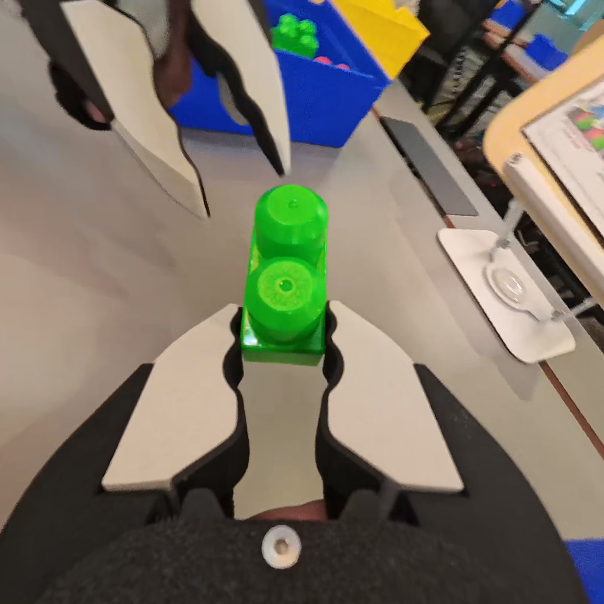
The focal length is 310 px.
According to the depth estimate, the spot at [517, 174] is 37.3 centimetres from the camera.
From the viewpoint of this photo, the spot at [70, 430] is 18.1 centimetres away.
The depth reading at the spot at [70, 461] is 6.0 centimetres.
